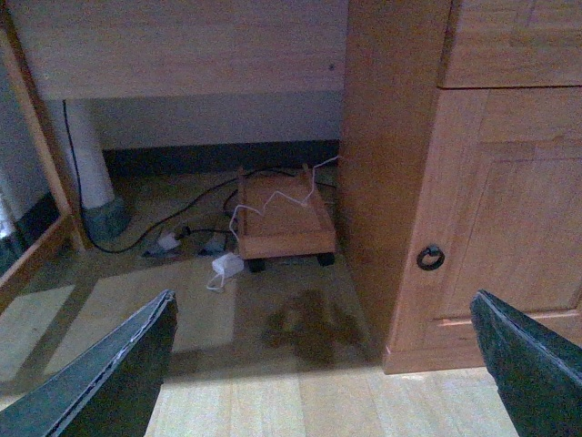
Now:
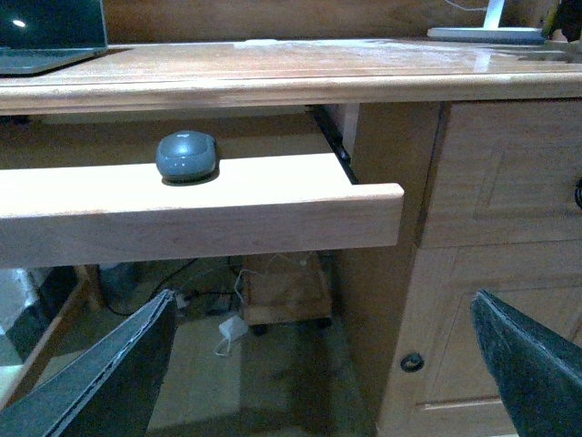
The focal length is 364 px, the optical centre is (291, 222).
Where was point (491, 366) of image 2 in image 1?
on the gripper
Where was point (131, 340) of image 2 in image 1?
on the gripper
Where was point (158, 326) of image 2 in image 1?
on the gripper
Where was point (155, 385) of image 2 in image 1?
on the gripper
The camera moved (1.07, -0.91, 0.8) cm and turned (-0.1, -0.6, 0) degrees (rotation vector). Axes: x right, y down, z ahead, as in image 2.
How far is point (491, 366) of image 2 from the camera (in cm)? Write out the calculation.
Match in image 1: it moves with the camera, so can't triangulate
Depth by eye ~ 9.3 cm
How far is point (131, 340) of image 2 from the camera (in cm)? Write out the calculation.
Match in image 1: it moves with the camera, so can't triangulate
Depth by eye ~ 7.8 cm
